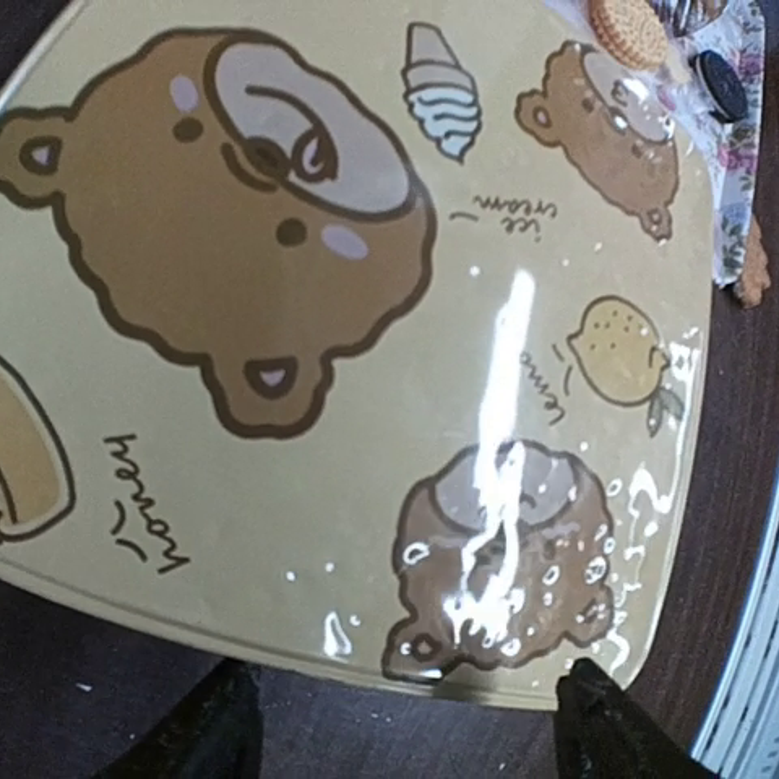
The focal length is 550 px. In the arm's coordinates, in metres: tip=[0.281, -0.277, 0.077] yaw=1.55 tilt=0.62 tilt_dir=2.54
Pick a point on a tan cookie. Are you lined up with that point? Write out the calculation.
Tan cookie: pixel (628, 28)
Going straight down, the gripper lands at: (402, 681)
Gap right in the image ~ 0.133 m
Gap up in the image ~ 0.245 m
Image right, in the arm's axes = (cos(yaw), sin(yaw)) = (cos(1.55), sin(1.55)) = (0.021, 1.000)
Image up, in the arm's axes = (-sin(yaw), cos(yaw)) = (-1.000, 0.021)
Move = gap right * image right + gap up * image up = 0.133 * (0.021, 1.000) + 0.245 * (-1.000, 0.021) = (-0.242, 0.138) m
Goal = tip + move = (0.281, -0.277) + (-0.242, 0.138) = (0.039, -0.139) m
Distance to move = sqrt((-0.242)**2 + 0.138**2) = 0.279 m
Lined up (within 0.02 m)? 0.279 >= 0.02, so no
